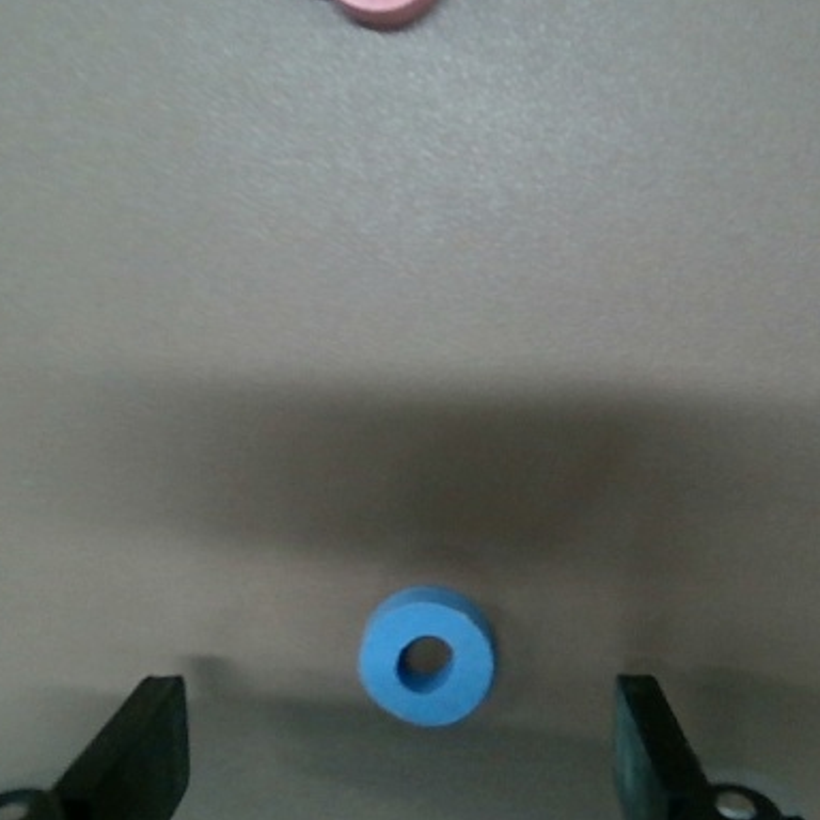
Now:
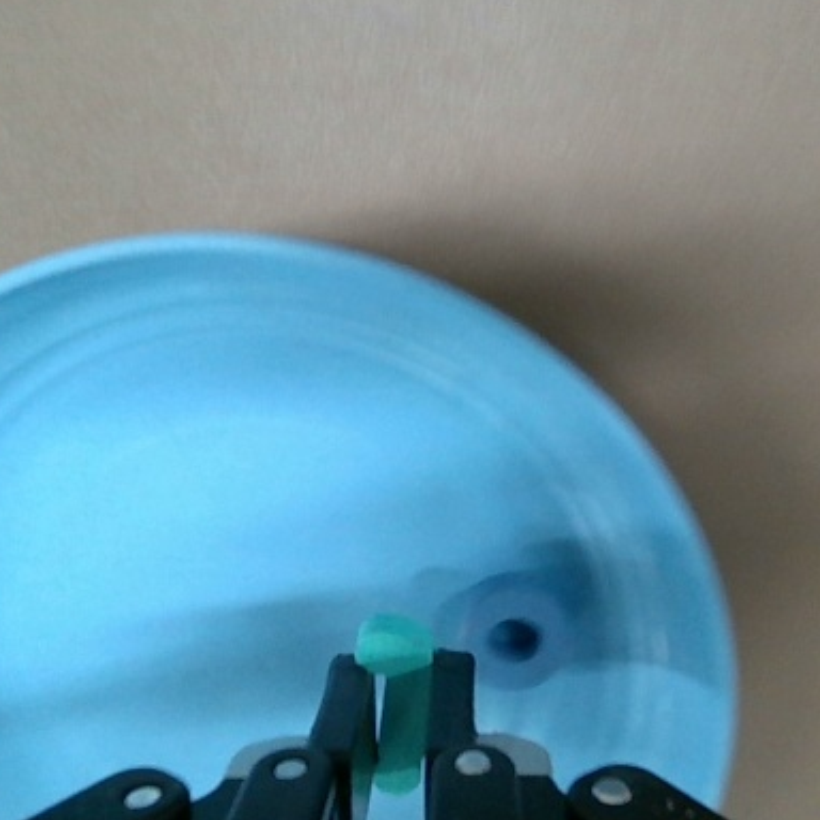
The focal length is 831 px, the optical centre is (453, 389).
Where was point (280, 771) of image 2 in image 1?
on the gripper
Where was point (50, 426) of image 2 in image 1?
out of view
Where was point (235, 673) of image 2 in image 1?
out of view
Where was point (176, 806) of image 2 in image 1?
on the gripper
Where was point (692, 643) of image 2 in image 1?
out of view
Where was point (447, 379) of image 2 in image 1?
out of view
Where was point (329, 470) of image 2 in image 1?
out of view
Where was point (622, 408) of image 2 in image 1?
out of view
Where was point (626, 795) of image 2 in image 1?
on the gripper
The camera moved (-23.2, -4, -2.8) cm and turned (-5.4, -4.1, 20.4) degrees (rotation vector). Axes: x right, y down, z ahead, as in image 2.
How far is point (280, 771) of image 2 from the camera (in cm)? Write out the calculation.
In image 1: it moves with the camera, so can't triangulate
Depth by eye ≈ 11.6 cm
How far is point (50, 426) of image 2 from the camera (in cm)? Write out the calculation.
In image 1: out of view, so can't triangulate
Depth by eye ≈ 17.1 cm
